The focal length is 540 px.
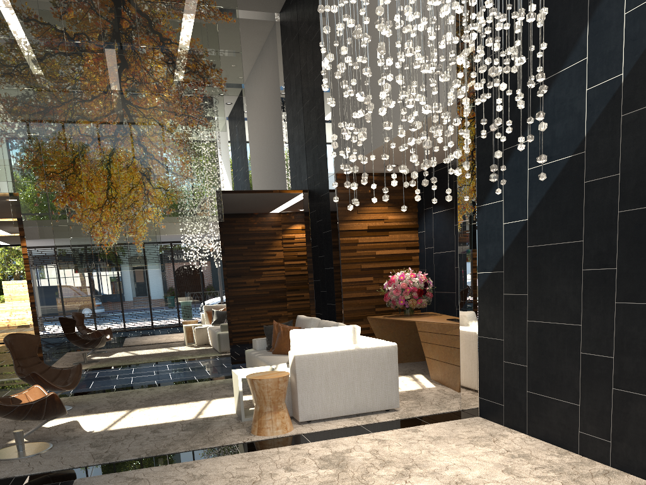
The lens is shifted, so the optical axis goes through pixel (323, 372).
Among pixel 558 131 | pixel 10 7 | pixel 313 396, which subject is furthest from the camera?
pixel 10 7

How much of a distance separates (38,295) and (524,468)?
7337 mm

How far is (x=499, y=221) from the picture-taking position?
4.39 m

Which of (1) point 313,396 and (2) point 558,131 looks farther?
(1) point 313,396

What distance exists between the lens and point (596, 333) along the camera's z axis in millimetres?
3570

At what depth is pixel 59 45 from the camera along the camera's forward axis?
6.90 meters

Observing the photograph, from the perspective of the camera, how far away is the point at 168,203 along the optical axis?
757 cm

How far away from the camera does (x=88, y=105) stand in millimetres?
7102

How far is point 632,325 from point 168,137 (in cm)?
647

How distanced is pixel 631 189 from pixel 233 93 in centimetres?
609

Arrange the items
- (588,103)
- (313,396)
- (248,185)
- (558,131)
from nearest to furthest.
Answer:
1. (588,103)
2. (558,131)
3. (313,396)
4. (248,185)

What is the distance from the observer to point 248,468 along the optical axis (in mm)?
3970

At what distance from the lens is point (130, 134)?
7303 millimetres

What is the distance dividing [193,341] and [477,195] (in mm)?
5532

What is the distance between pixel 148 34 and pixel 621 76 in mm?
6328

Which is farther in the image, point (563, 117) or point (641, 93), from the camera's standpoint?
point (563, 117)

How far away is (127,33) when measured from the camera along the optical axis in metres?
7.12

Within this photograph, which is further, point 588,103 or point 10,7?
point 10,7

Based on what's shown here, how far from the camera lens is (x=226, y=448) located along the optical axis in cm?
453

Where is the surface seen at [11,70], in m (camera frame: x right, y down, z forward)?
(-3.89, -3.77, 6.78)

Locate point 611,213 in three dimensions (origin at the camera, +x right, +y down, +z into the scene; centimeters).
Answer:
(178, -98, 335)

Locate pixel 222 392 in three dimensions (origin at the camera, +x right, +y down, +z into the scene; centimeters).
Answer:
(-126, 24, 679)

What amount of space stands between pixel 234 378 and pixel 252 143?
491cm
